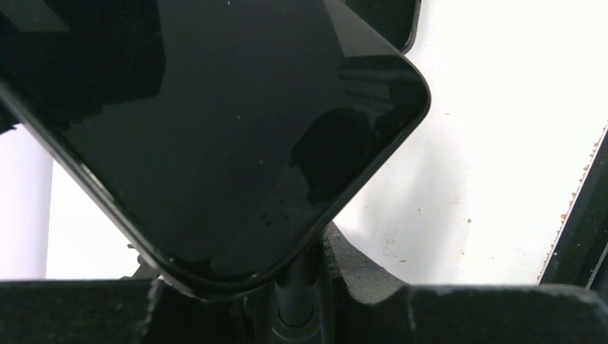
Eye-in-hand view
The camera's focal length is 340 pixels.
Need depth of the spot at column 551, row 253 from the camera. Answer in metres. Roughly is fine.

About 0.17 m from the camera.

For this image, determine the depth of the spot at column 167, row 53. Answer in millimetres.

Close to 83 mm.

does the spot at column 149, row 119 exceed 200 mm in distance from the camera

No.

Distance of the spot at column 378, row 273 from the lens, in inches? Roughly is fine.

3 in, roughly.

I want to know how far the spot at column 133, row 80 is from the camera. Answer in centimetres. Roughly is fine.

Close to 8 cm.

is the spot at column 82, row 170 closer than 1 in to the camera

No.

